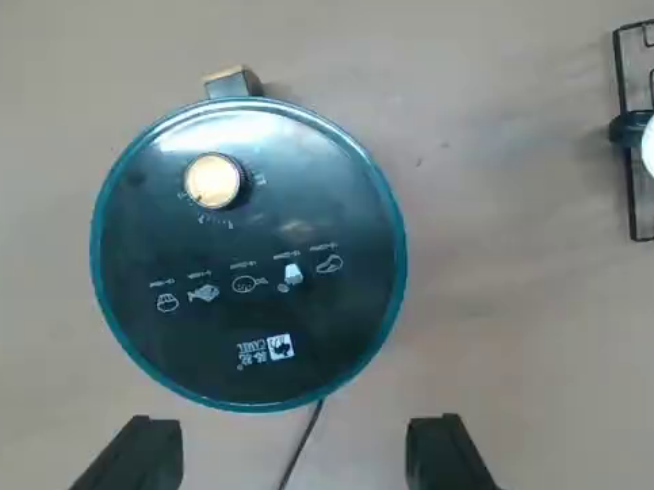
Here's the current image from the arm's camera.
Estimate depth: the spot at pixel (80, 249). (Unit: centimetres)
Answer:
62.1 cm
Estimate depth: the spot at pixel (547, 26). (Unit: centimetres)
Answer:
55.2 cm
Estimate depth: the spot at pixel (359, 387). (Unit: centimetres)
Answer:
62.3 cm
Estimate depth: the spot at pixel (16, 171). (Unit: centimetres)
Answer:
61.3 cm
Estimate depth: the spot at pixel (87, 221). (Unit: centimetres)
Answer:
61.6 cm
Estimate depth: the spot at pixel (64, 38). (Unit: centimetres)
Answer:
58.8 cm
